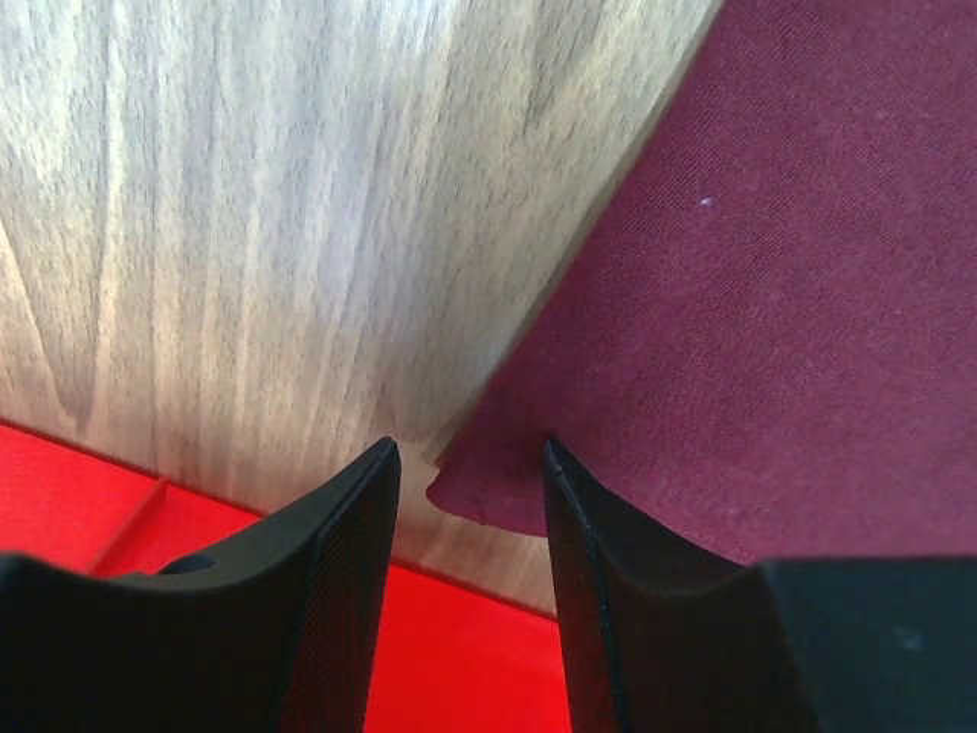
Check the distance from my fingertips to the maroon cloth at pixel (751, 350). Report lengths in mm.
About 70 millimetres.
